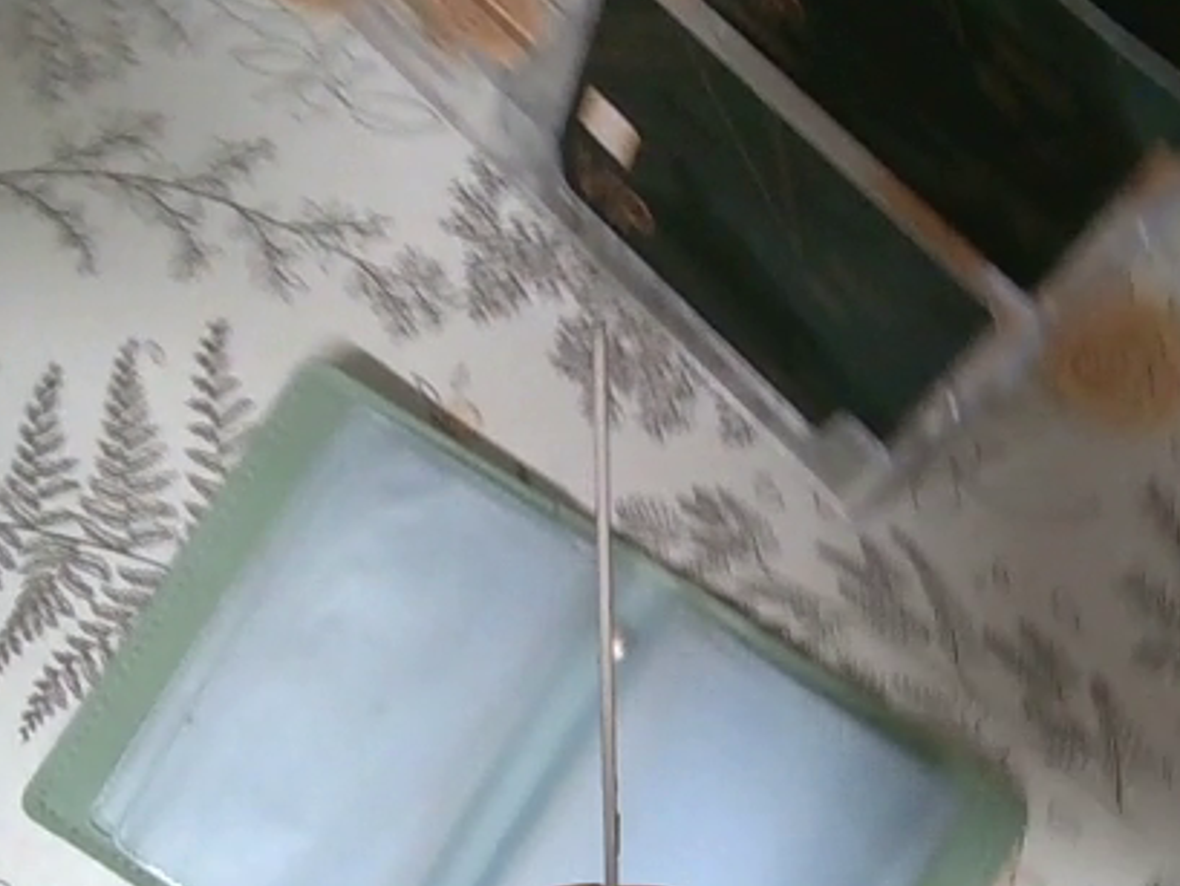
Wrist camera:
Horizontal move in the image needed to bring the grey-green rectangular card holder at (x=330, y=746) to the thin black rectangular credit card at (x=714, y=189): right.
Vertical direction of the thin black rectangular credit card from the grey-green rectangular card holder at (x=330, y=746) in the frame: up
